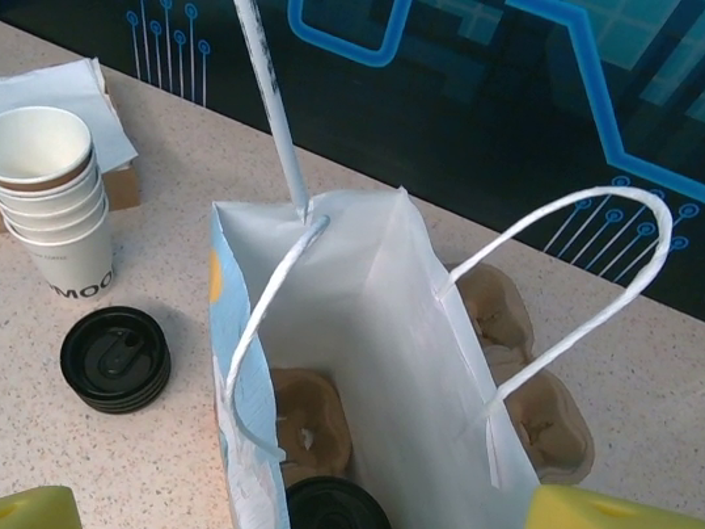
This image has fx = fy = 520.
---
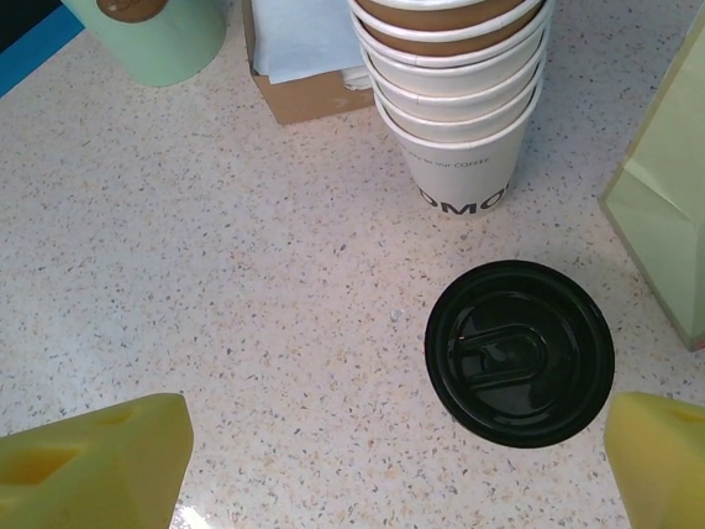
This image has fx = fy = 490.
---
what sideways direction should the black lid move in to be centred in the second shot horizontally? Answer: left
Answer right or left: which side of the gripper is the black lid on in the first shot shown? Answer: left
